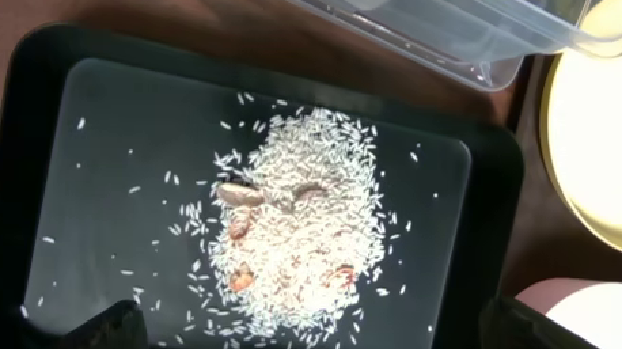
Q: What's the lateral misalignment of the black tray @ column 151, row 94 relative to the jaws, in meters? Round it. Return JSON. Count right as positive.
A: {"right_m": -0.09}
